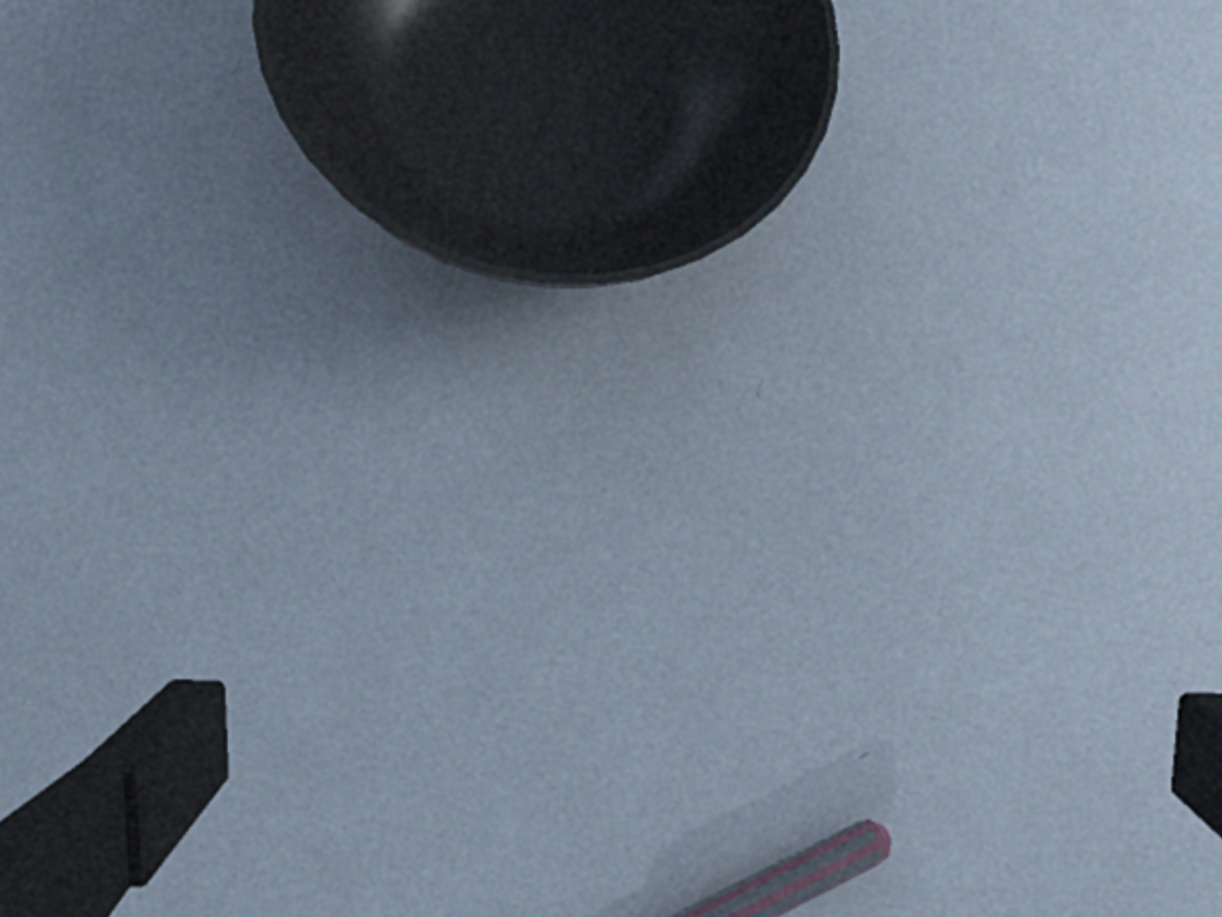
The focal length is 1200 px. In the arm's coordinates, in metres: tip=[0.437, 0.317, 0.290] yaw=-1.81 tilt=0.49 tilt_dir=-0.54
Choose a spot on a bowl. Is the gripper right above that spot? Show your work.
Bowl: pixel (554, 114)
Where the gripper would land: (526, 799)
Error right in the image ≈ 0.001 m
Error up in the image ≈ 0.219 m
Image right, in the arm's axes = (cos(yaw), sin(yaw)) = (cos(-1.81), sin(-1.81)) = (-0.237, -0.972)
Image up, in the arm's axes = (-sin(yaw), cos(yaw)) = (0.972, -0.237)
Move = error right · image right + error up · image up = 0.001 · (-0.237, -0.972) + 0.219 · (0.972, -0.237) = (0.213, -0.053) m
Goal = tip + move = (0.437, 0.317) + (0.213, -0.053) = (0.650, 0.264) m
Distance to move = √(0.213² + (-0.053)²) = 0.219 m
Lined up (within 0.02 m)? 0.219 ≥ 0.02, so no
